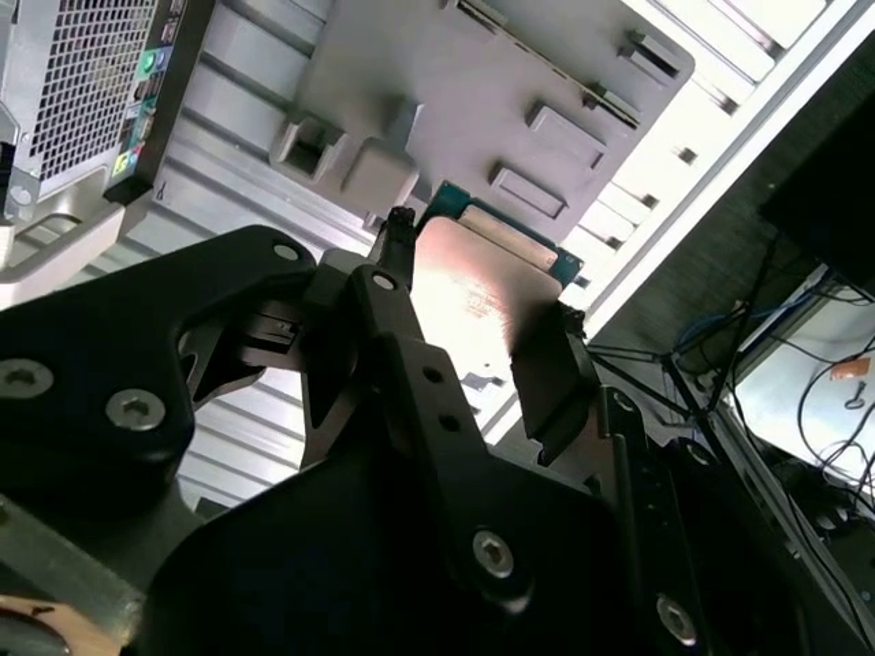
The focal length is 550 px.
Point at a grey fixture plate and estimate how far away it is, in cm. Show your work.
Position in the image: (481, 81)
Opposite edges: (302, 84), (649, 128)
Apparent size = sqrt((649 - 302)^2 + (128 - 84)^2) = 350 px
Physical size: about 23.6 cm
Depth = focal length * physical size / apparent size = 550 * 23.6 / 350 = 37.1 cm
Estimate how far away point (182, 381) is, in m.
0.071
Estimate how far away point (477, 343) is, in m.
0.156
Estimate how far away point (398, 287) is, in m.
0.109
